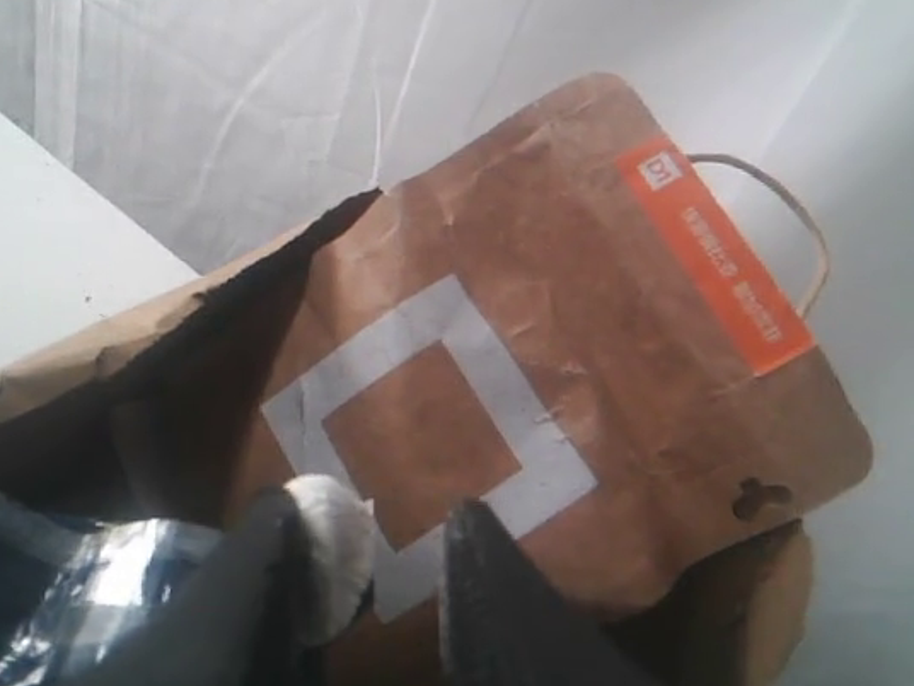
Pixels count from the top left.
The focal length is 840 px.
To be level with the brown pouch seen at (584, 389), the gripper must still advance 91 millimeters.
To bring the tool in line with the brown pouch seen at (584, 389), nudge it right.
